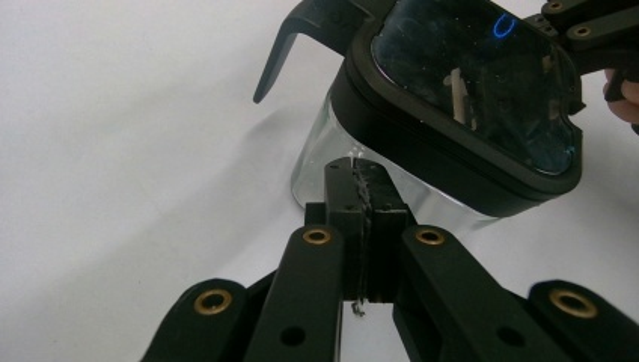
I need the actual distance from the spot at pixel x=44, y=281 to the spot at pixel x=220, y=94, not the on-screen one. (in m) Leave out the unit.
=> 0.110
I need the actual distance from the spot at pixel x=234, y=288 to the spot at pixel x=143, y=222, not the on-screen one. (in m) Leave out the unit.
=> 0.089
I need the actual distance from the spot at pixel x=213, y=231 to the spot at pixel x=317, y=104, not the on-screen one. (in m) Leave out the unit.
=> 0.093
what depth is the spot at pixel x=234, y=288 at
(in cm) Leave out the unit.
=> 6.3
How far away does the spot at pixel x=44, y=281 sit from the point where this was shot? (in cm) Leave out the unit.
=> 11.5
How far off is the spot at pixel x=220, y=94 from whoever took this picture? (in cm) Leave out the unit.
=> 17.3
